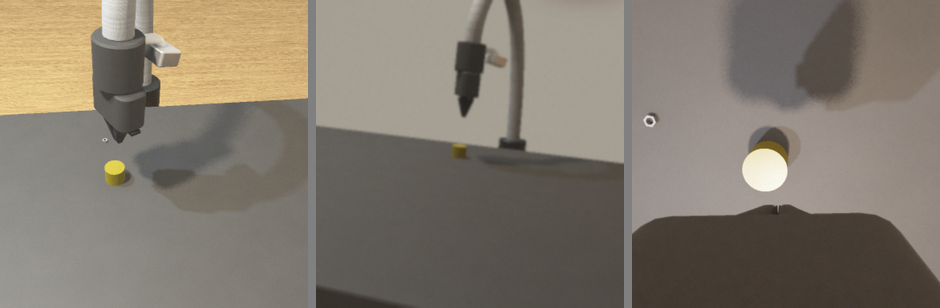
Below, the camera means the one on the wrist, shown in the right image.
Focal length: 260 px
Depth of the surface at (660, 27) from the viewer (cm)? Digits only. 22.7
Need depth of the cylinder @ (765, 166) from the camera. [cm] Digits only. 22.3
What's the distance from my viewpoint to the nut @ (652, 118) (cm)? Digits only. 24.2
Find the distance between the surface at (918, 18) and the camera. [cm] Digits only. 21.8
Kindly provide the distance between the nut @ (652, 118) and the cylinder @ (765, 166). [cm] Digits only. 11.2
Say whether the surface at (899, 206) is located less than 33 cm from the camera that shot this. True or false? true
